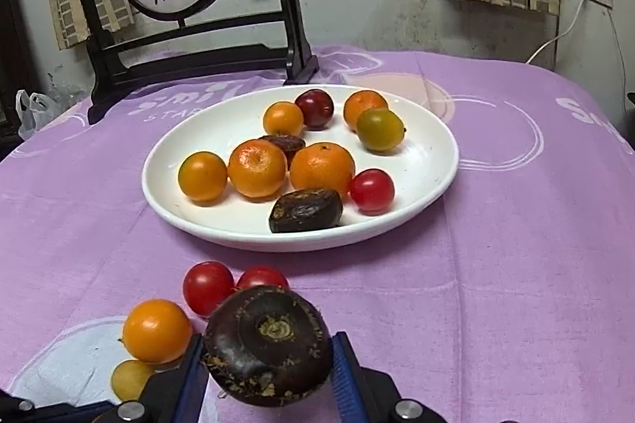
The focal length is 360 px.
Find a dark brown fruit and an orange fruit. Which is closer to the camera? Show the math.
Dark brown fruit: pixel (268, 340), depth ~ 10.8 cm
Orange fruit: pixel (258, 162), depth ~ 24.6 cm
Comparison: 10.8 < 24.6
Closer to the camera: dark brown fruit
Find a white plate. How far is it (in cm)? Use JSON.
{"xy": [422, 165], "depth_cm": 26.5}
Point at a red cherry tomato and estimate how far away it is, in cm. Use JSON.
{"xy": [371, 188], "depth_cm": 22.1}
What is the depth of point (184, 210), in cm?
26.0
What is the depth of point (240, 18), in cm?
41.0
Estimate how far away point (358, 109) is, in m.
0.303
